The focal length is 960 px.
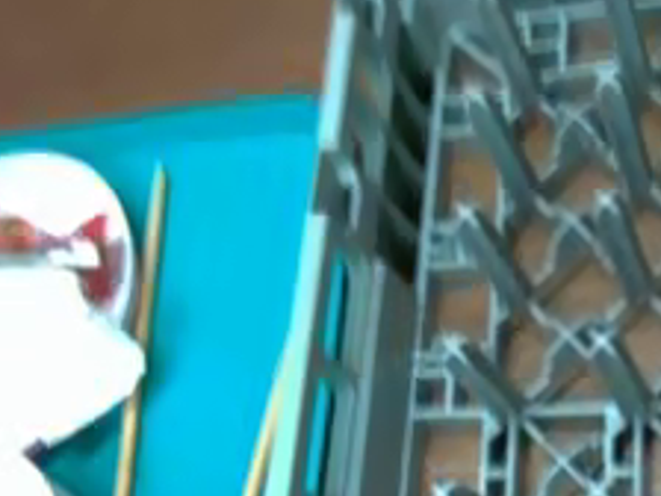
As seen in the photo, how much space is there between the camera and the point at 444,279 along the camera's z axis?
0.439m

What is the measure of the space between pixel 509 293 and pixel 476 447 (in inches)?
2.63

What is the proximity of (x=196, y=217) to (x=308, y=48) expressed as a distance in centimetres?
11.5

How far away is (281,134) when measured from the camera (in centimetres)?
53.3

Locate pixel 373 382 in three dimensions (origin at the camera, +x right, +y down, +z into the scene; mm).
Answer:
(18, 53, 380)

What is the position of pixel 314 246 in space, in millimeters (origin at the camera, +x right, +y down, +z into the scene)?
(-4, 0, 365)

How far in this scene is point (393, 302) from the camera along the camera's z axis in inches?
15.93

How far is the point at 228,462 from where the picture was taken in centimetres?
45.5

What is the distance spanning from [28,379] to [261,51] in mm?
221

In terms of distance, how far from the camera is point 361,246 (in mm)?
395

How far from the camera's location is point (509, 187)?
423 mm

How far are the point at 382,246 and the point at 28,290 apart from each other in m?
0.182

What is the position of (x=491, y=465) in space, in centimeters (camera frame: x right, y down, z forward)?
(6.7, 9.0, 38.7)

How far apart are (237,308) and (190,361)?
0.114 feet

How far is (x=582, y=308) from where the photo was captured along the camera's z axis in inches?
15.97

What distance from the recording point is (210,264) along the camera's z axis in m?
0.514

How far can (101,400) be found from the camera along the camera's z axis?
1.562 ft

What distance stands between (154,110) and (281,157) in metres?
0.081
